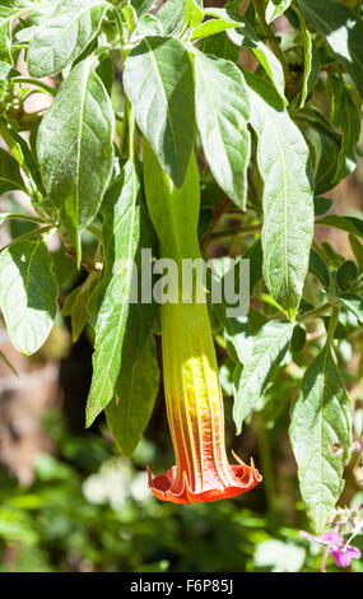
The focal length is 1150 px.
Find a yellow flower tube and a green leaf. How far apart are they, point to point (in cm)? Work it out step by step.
Yellow flower tube: pixel (190, 357), depth ≈ 57.9 cm
Green leaf: pixel (120, 288), depth ≈ 56.2 cm
Gap in the image plane ≈ 4.9 cm
Depth gap = 57.9 - 56.2 = 1.7 cm
Distance = √(gap in the image plane² + depth gap²) = √(4.9² + 1.7²) = 5.2 cm
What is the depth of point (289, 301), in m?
0.551
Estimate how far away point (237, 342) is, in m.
0.612
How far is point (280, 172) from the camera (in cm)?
55.2
